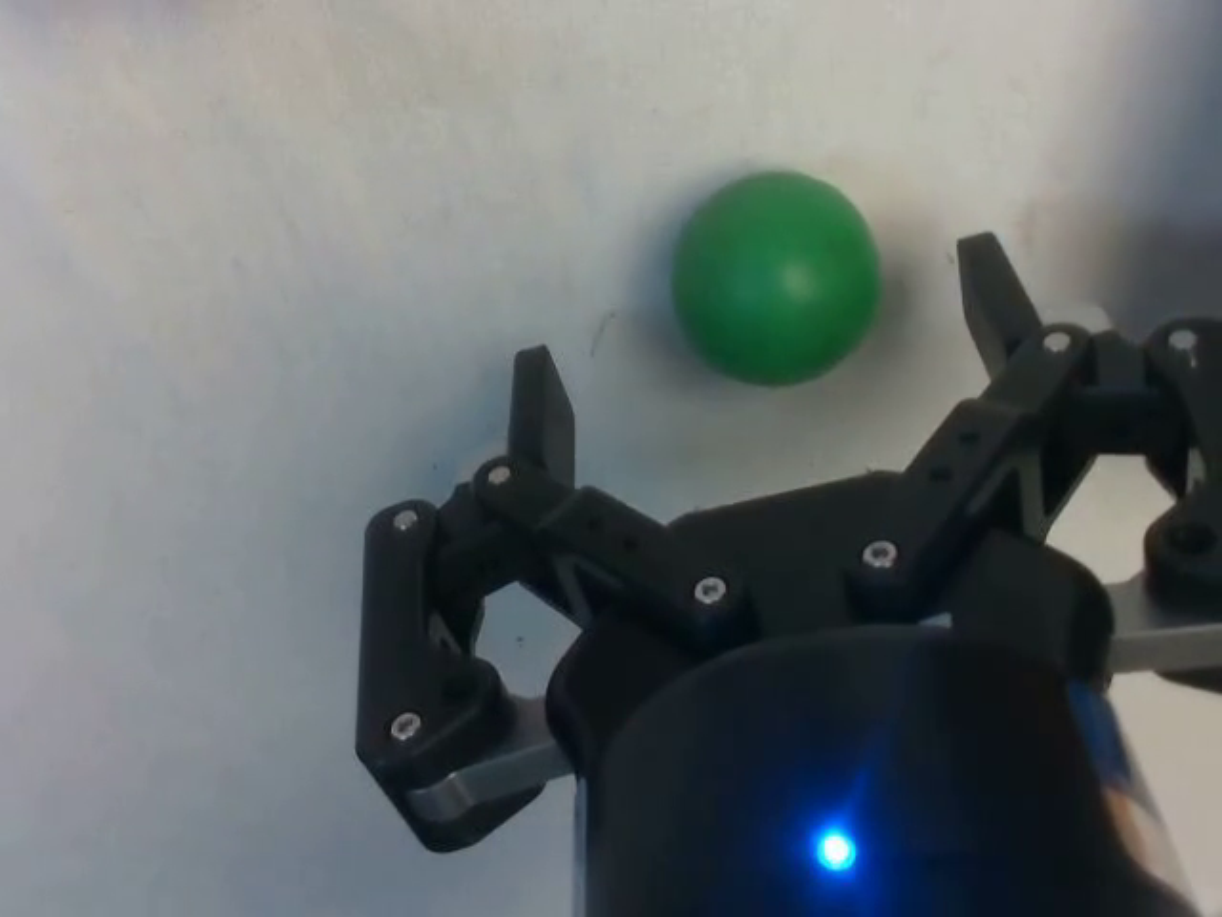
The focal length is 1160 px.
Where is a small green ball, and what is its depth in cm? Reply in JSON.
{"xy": [776, 276], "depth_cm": 22.8}
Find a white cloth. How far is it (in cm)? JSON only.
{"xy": [230, 230], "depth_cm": 25.8}
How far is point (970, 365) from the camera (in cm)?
28.5
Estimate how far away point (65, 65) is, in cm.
23.6
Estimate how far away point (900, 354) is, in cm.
28.2
